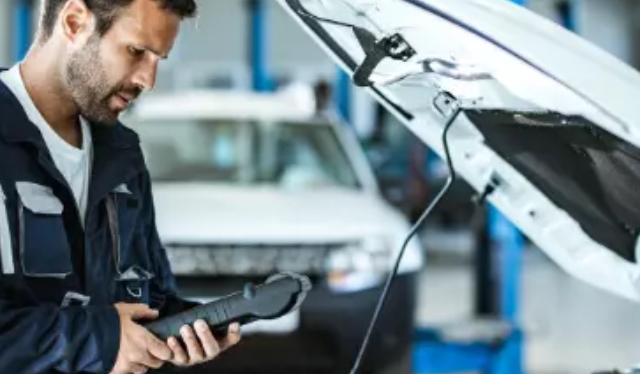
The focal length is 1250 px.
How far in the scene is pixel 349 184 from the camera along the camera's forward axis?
254 inches

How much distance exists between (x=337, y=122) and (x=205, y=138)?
0.75m

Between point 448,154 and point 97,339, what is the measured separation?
84 cm

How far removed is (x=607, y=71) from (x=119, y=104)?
90 cm

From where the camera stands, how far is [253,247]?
545cm

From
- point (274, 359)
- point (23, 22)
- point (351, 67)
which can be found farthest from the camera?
point (23, 22)

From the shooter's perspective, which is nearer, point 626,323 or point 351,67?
point 351,67

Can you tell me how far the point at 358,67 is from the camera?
236 cm

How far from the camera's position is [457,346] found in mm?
6405

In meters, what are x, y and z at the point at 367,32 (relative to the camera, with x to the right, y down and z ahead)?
(0.09, -0.28, 2.24)

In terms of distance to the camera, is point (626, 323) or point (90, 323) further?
point (626, 323)

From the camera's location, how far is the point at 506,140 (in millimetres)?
2363

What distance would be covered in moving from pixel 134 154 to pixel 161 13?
0.94 feet

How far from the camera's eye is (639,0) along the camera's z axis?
2233 centimetres

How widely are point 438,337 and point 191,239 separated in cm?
158

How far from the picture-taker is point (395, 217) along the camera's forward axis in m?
5.80

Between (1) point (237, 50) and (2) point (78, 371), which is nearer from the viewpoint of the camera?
(2) point (78, 371)

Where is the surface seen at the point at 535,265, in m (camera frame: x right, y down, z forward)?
(2.33, 0.85, 13.49)

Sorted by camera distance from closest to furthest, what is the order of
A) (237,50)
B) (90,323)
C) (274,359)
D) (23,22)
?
(90,323) → (274,359) → (23,22) → (237,50)

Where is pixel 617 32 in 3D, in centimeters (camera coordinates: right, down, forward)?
(534, -277, 2233)

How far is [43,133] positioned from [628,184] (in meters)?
1.03

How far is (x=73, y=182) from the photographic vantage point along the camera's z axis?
7.33ft

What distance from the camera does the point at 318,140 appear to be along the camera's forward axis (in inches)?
262
